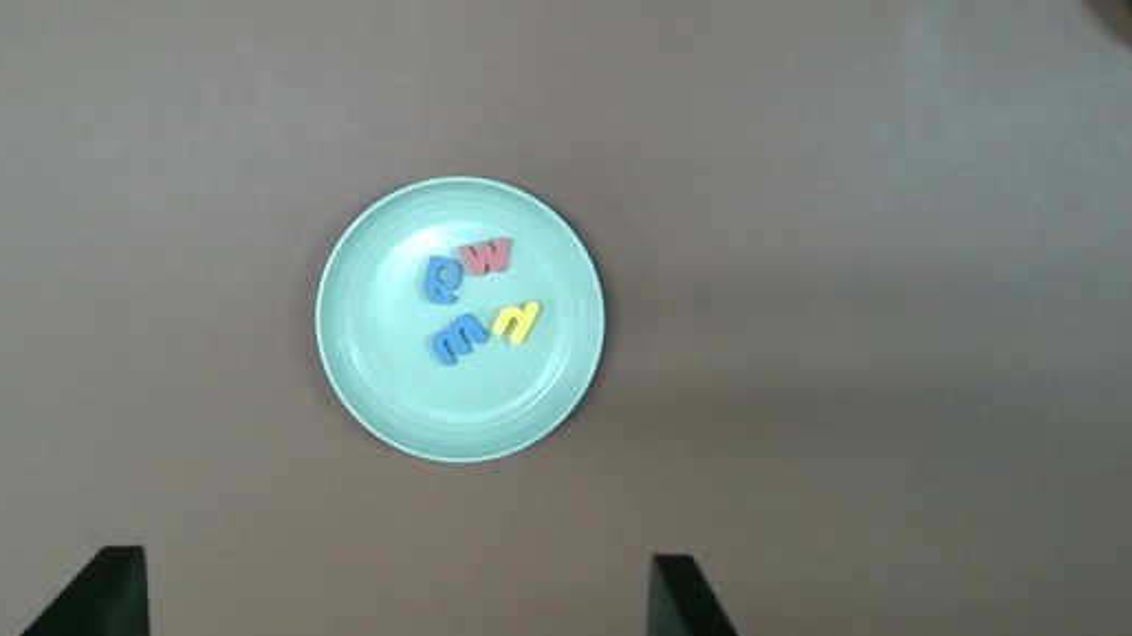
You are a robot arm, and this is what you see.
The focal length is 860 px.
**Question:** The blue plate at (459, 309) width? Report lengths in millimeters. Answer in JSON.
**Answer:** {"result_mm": 199}

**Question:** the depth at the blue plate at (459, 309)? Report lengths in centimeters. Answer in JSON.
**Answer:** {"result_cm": 61.1}

